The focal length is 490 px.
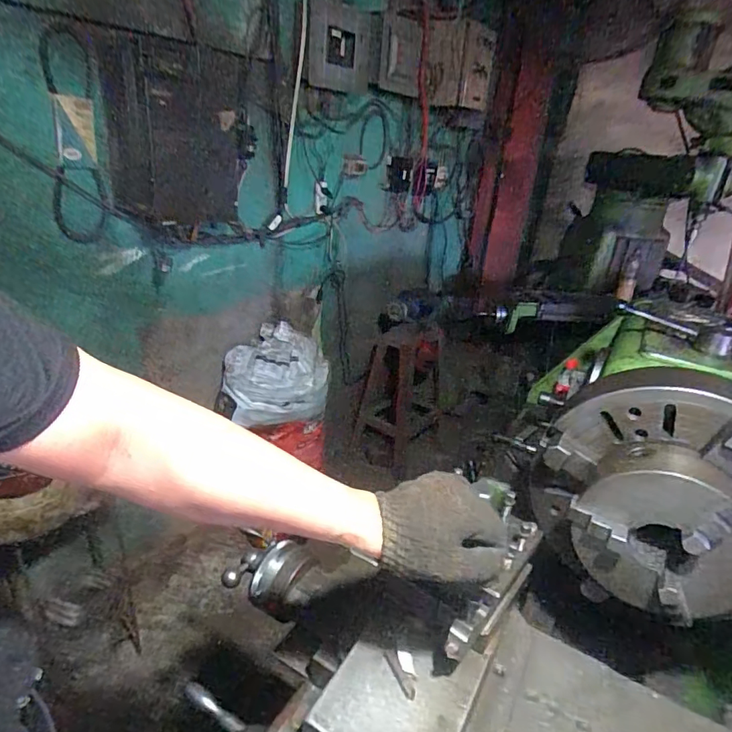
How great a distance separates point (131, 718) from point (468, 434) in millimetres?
1877

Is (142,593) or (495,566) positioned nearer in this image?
(495,566)

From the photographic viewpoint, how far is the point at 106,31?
3.577 feet

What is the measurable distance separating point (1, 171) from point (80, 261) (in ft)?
0.863

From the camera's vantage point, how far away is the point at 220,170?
58.09 inches

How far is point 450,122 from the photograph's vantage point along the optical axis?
2.625 m

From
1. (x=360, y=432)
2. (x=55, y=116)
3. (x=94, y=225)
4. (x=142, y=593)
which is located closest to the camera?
(x=55, y=116)

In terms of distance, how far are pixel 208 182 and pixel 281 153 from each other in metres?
0.354

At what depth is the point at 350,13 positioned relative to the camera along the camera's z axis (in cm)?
171.6

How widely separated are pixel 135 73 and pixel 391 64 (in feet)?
3.729

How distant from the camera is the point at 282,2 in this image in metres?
1.381

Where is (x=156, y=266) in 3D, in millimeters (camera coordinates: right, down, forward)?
(-631, -300, 1485)

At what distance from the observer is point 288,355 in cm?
179.4

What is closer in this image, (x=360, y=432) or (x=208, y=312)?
(x=208, y=312)

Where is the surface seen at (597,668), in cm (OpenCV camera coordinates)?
(30.6, 40.0, 65.2)

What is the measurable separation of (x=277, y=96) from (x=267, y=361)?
86.2cm

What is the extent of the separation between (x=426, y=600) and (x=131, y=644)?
1.278m

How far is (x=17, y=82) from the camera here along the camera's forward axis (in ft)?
3.504

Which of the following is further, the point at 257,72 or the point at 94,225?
the point at 257,72

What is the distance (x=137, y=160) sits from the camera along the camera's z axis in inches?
50.12

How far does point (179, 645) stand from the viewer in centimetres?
159.4

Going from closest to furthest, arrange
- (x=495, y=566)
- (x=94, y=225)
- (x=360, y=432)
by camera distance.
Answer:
1. (x=495, y=566)
2. (x=94, y=225)
3. (x=360, y=432)

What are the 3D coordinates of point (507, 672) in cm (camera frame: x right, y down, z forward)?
(17.9, 38.7, 62.3)
